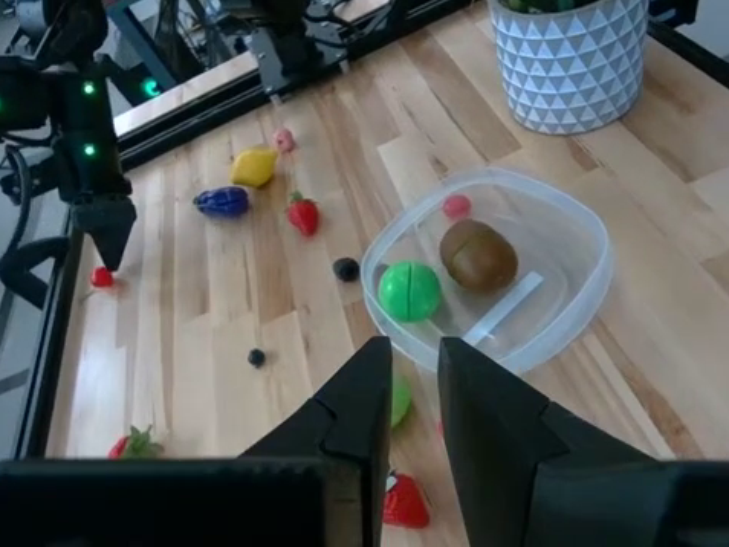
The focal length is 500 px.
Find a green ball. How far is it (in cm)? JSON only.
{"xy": [410, 288], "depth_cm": 37.6}
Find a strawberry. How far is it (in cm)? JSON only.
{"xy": [407, 511], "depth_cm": 31.4}
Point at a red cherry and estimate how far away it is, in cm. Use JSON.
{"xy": [101, 280], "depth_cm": 57.1}
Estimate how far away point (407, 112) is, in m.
0.58
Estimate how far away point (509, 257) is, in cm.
38.6
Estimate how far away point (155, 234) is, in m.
0.61
